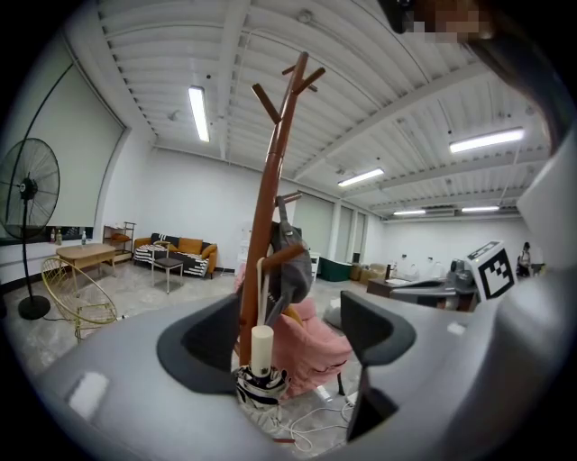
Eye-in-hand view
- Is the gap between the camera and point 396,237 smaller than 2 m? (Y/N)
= N
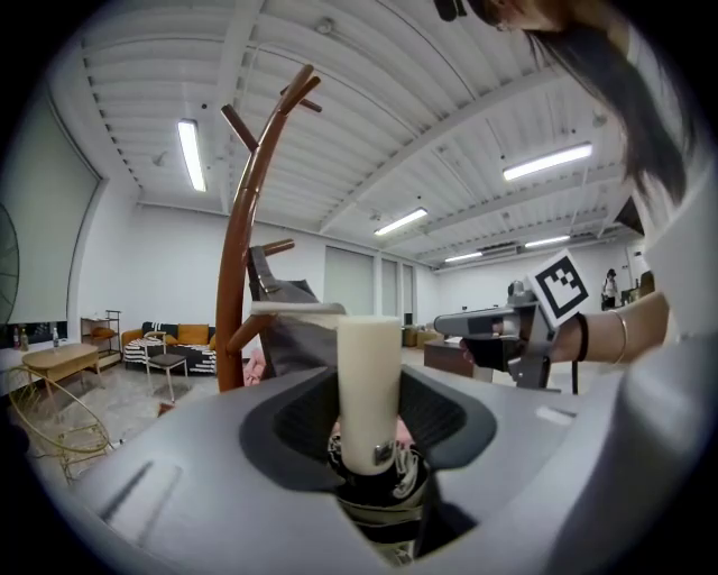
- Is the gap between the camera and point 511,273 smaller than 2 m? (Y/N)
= N
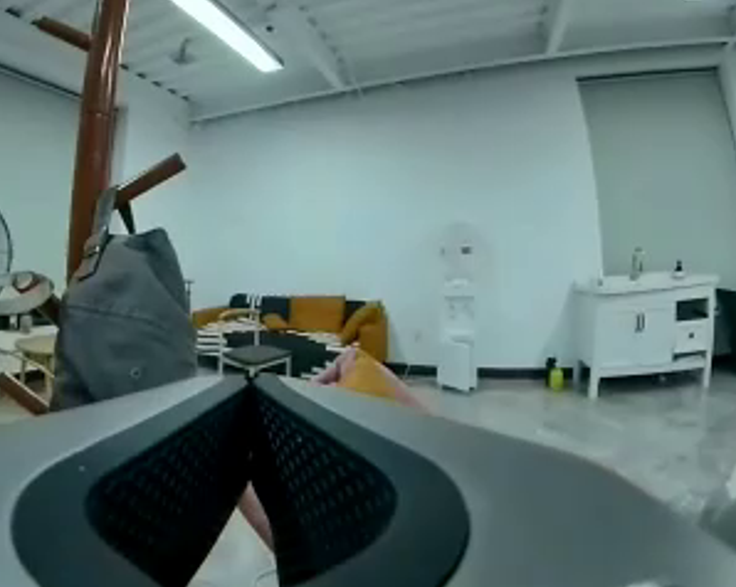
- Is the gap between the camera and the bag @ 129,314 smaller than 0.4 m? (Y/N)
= Y
